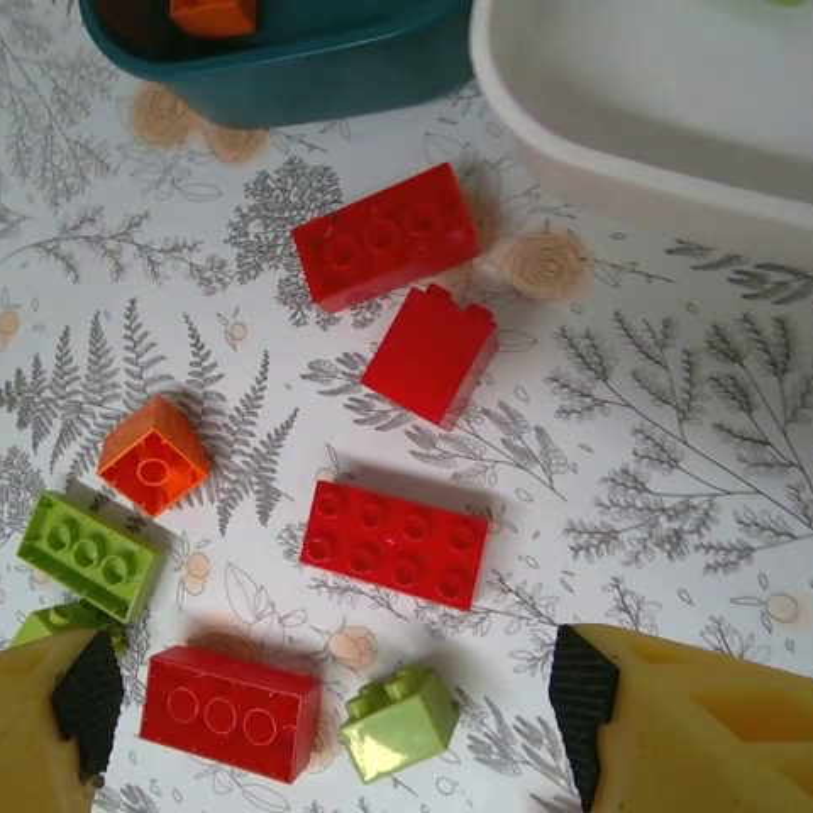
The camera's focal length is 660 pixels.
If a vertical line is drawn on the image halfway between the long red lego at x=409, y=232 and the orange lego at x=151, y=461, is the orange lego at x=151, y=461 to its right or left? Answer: left
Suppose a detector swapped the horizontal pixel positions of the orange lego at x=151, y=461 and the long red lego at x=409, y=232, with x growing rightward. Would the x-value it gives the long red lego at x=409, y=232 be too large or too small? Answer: too small
